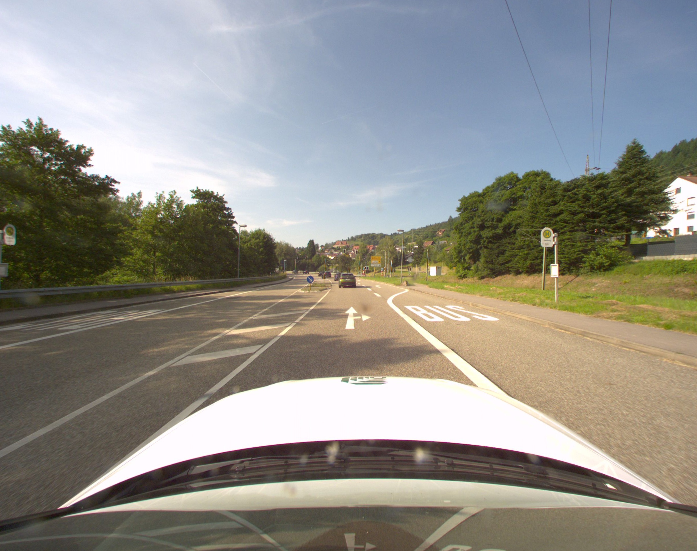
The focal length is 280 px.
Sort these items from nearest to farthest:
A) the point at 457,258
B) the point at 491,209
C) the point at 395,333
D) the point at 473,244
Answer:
1. the point at 395,333
2. the point at 491,209
3. the point at 473,244
4. the point at 457,258

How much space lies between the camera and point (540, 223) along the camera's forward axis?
38447 millimetres

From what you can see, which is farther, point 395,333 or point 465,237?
point 465,237

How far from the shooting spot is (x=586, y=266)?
1216 inches

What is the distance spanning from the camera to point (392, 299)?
636 inches

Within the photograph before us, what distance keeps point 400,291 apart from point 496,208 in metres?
34.8

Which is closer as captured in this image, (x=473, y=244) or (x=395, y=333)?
(x=395, y=333)

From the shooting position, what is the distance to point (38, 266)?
13.7m

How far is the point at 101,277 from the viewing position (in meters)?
18.0

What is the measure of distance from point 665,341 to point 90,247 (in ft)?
70.7

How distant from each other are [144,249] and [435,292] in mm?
25346

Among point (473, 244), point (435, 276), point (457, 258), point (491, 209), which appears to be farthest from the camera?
point (435, 276)

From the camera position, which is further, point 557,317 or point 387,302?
point 387,302

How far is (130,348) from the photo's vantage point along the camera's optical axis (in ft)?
20.6

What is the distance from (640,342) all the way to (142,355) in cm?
990

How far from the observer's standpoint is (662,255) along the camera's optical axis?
83.8ft

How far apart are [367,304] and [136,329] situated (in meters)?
8.73

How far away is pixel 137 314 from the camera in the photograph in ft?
38.8

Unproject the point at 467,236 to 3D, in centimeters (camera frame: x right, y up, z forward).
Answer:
(2352, 748, 5324)

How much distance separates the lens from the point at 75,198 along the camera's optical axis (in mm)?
16402

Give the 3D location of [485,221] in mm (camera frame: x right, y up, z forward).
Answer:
(24581, 9554, 48115)

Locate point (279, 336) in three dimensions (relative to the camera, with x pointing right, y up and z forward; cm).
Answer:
(-173, -151, 707)

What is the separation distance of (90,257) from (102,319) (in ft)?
30.4
